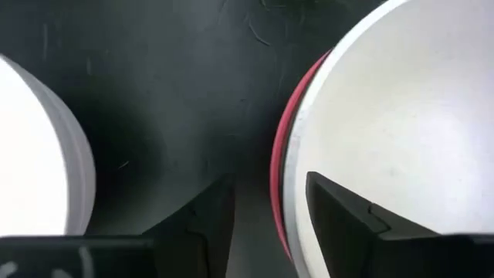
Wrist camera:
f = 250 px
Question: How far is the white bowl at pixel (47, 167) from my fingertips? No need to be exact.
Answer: 4 inches.

